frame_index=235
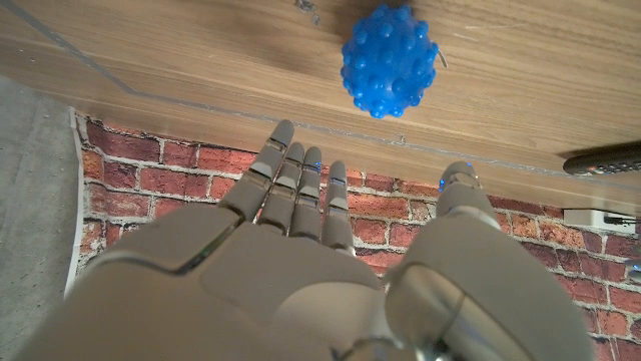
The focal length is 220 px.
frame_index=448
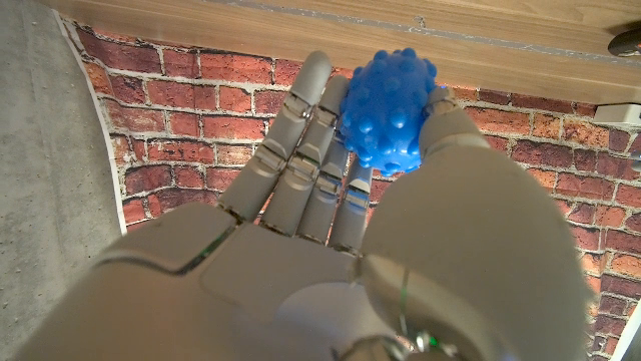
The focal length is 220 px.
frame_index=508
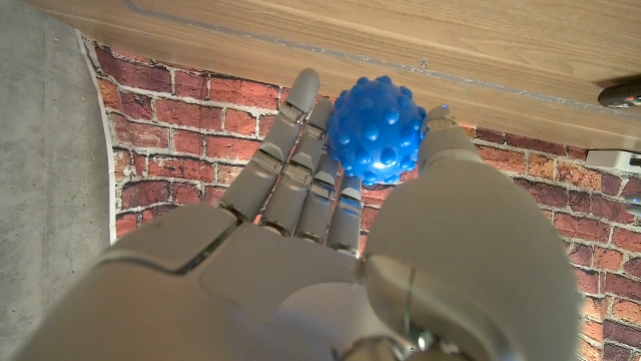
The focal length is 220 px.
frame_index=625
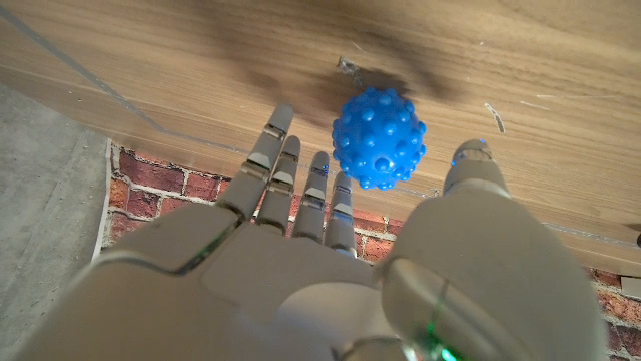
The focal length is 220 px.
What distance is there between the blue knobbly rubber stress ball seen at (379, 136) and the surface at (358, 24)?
About 5.2 cm
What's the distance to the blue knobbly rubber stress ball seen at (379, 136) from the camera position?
About 11.6 cm
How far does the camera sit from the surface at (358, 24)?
About 11.0 cm
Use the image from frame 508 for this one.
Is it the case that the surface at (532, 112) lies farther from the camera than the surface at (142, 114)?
No
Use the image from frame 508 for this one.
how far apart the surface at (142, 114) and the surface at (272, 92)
About 33.7 cm
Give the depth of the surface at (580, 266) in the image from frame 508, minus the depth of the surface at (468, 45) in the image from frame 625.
52.3 cm
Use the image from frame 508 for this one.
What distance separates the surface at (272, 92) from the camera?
About 58.9 cm
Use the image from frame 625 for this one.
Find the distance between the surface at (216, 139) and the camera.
About 32.1 cm
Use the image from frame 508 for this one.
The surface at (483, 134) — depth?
About 60.1 cm
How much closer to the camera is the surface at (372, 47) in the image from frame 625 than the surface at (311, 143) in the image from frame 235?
32.2 cm
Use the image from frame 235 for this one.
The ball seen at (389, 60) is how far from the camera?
About 12.1 cm
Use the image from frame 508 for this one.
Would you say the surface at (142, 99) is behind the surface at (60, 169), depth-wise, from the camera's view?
Yes
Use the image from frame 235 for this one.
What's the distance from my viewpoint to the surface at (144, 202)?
About 57.1 cm
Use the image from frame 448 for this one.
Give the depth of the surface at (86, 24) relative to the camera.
About 46.8 cm
